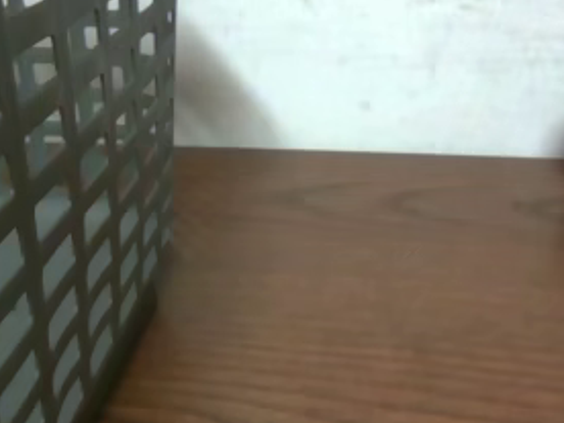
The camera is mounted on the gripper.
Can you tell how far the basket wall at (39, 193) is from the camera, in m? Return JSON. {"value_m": 0.22}
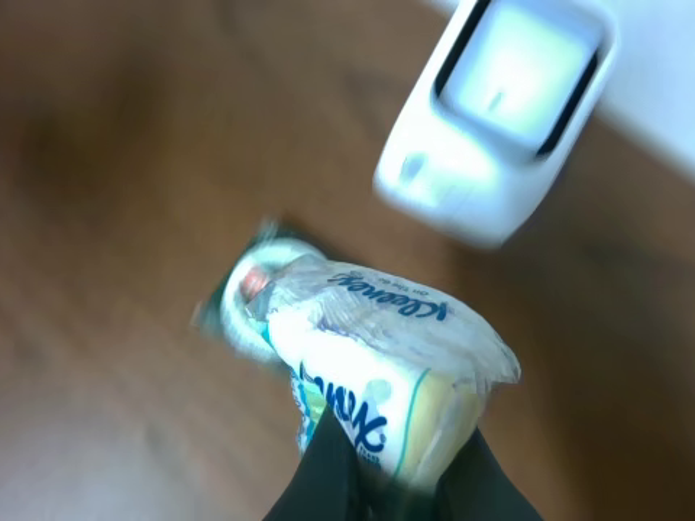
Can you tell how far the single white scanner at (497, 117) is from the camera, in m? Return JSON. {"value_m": 0.24}
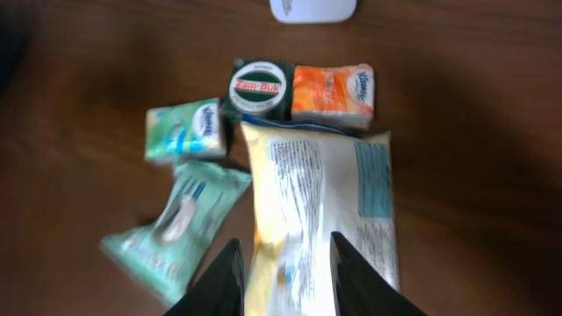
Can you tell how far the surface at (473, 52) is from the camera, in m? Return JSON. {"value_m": 0.28}
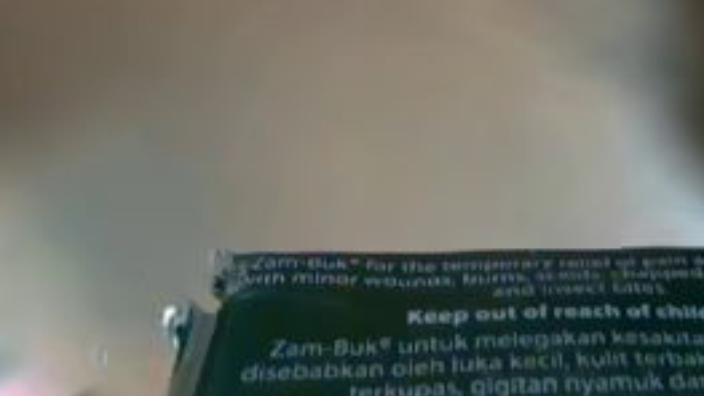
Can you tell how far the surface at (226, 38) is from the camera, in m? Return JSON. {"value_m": 0.18}
